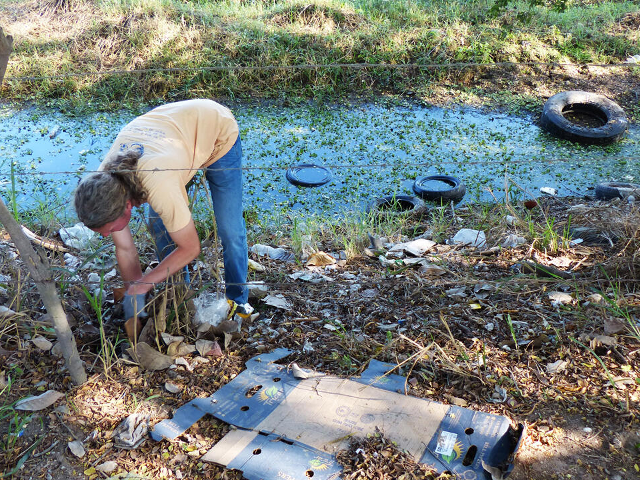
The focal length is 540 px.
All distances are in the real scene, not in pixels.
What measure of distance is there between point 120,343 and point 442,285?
1594mm

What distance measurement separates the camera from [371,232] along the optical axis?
3.66 meters

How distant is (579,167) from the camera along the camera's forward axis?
16.2ft

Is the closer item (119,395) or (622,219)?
(119,395)

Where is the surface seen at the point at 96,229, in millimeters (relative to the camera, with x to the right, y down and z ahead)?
(-821, -38, 2052)

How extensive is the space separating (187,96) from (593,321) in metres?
5.30

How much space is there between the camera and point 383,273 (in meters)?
3.08

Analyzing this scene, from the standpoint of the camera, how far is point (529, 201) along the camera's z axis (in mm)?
3939

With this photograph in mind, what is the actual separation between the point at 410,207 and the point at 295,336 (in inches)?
81.9

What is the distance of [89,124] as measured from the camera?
5835mm

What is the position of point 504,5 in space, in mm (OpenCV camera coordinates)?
(2176, -2764, 6319)

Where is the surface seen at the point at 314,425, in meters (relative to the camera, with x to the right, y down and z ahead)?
(-0.02, 0.69, 2.03)

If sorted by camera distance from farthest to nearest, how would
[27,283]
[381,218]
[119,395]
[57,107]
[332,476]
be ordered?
[57,107] → [381,218] → [27,283] → [119,395] → [332,476]

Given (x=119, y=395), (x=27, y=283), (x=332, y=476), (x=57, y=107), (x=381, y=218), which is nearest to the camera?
(x=332, y=476)

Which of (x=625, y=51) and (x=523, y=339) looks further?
(x=625, y=51)

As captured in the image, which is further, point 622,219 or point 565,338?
point 622,219

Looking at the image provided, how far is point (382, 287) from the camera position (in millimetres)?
2937

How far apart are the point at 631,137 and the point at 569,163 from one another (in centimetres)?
106

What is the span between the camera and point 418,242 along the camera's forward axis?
3442 millimetres

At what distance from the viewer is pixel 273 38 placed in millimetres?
6783

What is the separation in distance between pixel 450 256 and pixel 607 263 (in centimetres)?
85

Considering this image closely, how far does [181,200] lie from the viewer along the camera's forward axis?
204 cm

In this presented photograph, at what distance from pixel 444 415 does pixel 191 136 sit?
1501 millimetres
